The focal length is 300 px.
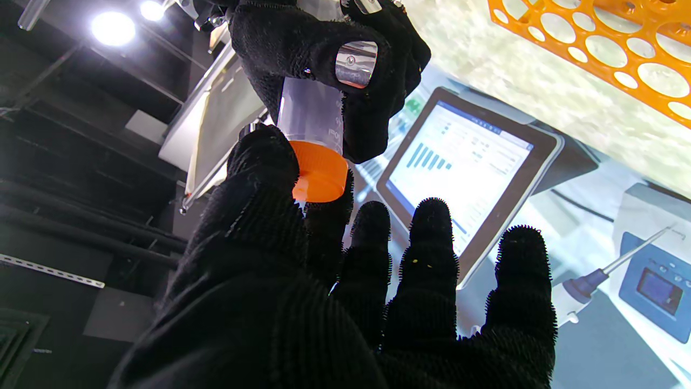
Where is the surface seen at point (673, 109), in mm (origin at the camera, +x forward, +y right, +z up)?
(188, 216, 54)

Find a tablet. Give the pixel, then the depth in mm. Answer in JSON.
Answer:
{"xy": [469, 162], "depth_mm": 730}

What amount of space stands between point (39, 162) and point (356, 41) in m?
4.114

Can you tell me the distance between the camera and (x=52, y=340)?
168.6 cm

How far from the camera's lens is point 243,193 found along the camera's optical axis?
0.078 metres

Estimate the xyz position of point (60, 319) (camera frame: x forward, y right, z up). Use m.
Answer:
(1.797, -1.747, -0.780)

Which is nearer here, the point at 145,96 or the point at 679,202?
the point at 679,202

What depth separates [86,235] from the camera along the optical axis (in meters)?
2.315

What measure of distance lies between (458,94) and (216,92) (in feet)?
6.336

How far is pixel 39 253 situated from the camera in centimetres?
204.0

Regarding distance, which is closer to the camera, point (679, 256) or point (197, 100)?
point (679, 256)

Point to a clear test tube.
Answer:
(310, 115)

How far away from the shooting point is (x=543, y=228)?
0.568 meters

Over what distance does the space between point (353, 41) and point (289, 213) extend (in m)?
0.059

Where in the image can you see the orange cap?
(319, 174)

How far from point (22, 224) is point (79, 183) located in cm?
115.8

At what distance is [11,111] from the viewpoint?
2.586 metres

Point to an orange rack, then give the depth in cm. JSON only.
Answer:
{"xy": [604, 49], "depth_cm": 19.6}

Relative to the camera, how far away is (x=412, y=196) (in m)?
0.792

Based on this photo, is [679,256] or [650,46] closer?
[650,46]

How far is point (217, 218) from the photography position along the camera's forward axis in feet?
0.244
